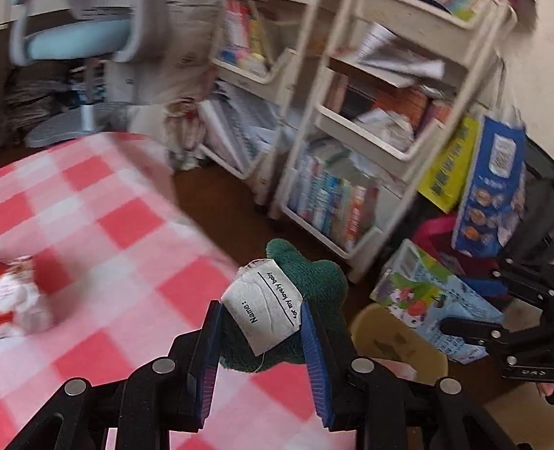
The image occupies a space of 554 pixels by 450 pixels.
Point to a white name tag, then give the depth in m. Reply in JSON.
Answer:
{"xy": [264, 309], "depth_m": 0.113}

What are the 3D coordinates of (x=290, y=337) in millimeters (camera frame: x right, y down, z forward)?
(6, 45, 116)

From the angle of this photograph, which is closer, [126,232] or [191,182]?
[126,232]

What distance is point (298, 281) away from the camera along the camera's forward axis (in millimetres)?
126

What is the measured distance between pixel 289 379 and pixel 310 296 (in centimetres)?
12.1

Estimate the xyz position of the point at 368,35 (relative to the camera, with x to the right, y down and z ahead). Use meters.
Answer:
(0.201, -0.403, 0.523)

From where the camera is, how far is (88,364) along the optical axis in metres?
0.171

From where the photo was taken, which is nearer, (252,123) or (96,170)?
(96,170)

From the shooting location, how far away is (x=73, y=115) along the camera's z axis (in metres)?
0.832

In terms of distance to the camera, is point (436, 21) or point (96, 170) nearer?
point (96, 170)

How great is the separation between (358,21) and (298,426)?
0.727m

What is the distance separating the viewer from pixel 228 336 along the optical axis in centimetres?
11.0

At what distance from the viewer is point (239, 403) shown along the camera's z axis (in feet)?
0.606

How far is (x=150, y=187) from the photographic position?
1.047ft

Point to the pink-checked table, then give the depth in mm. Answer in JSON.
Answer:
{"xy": [106, 229], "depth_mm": 263}

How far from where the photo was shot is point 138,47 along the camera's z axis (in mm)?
506

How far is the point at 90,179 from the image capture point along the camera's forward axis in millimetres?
304

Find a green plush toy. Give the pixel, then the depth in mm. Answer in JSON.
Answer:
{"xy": [322, 285], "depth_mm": 126}

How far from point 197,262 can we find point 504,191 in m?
0.531

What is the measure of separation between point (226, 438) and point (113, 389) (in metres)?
0.136

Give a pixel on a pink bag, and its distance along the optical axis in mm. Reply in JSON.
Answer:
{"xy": [441, 229], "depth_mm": 491}
